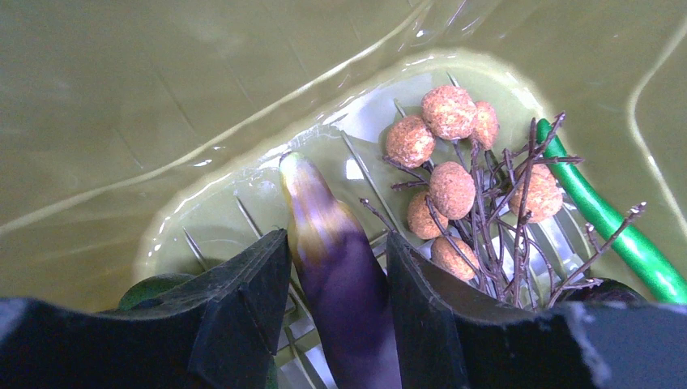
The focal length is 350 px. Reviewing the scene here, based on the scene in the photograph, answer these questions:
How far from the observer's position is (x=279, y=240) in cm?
12.8

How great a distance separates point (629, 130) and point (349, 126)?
125 mm

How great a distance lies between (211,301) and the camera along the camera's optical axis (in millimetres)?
75

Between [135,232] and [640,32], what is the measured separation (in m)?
0.222

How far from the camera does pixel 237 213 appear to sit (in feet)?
0.592

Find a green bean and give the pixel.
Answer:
(612, 226)

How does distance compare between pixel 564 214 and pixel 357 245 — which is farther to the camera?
pixel 564 214

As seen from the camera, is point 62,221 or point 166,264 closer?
point 62,221

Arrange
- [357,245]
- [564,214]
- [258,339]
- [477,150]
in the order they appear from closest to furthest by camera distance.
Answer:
1. [258,339]
2. [357,245]
3. [477,150]
4. [564,214]

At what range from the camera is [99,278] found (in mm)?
149

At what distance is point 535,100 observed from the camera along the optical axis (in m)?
0.182

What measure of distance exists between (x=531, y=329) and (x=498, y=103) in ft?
0.562

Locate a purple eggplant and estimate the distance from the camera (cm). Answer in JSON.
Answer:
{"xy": [340, 271], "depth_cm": 12.9}

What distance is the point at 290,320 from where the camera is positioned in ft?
0.618

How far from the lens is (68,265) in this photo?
5.09 inches

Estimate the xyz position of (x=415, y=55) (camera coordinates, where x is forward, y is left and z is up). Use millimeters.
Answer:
(174, -33, 71)

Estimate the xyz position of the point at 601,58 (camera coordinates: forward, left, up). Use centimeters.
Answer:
(14.3, -10.4, 5.7)

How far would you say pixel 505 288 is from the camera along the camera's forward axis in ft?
0.574

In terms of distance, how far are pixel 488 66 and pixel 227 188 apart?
0.488 feet
